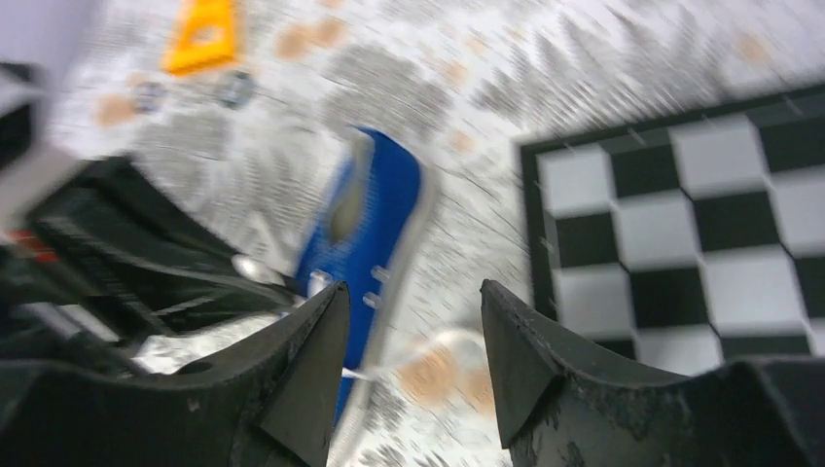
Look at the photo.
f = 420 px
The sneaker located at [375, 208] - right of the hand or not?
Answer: no
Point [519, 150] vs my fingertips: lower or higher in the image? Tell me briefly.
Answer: Point [519, 150] is higher in the image.
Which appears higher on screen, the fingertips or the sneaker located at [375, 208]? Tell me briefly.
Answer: In the frame, the sneaker located at [375, 208] appears higher than the fingertips.
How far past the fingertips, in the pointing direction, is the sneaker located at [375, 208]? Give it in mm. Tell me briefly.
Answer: 93 mm.
